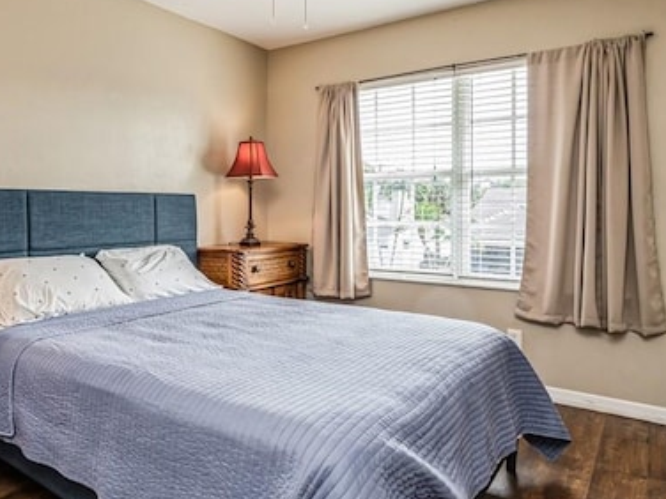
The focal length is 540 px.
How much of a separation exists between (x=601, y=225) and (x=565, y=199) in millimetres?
242

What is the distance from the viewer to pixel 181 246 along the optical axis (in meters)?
3.74

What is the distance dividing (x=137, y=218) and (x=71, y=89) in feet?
2.93

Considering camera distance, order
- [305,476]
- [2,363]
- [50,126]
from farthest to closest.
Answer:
[50,126] > [2,363] > [305,476]

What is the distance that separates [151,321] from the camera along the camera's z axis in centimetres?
236

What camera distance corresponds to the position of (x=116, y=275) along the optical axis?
2.93 metres

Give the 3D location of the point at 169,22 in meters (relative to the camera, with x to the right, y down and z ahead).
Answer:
(-1.17, -1.63, 3.64)

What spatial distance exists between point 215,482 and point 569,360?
2.82 metres

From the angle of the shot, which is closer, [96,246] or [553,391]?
[96,246]

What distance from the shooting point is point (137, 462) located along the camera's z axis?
156 centimetres

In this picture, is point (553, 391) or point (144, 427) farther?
point (553, 391)

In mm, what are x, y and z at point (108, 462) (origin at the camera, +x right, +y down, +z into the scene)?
(-688, 649, 1624)

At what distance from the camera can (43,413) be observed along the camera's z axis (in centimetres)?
183

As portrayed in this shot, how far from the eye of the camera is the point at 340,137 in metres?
4.24

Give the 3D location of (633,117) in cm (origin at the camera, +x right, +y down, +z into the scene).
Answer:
(168, -76, 327)

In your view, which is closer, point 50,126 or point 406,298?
point 50,126

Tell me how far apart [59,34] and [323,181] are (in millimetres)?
2181

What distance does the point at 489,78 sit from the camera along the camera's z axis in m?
3.78

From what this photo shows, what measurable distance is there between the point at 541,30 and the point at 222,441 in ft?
10.7

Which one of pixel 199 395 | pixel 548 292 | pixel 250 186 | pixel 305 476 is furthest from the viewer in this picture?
pixel 250 186

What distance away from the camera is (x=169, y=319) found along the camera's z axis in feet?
7.89

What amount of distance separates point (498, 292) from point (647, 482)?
55.1 inches

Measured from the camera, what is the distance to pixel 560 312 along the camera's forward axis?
141 inches
